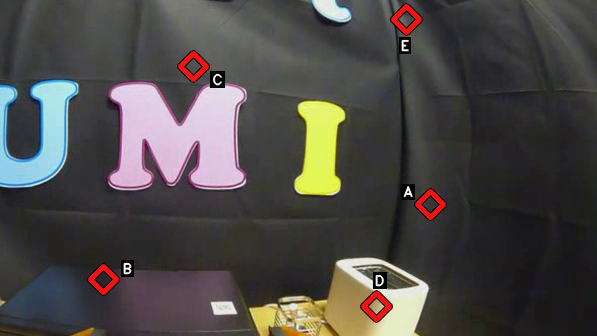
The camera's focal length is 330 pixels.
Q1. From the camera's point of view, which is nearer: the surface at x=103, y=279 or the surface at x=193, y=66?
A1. the surface at x=103, y=279

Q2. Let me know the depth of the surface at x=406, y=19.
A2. 116.0cm

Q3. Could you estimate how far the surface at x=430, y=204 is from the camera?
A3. 110.5cm

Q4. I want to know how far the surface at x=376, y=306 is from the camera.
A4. 53.3cm

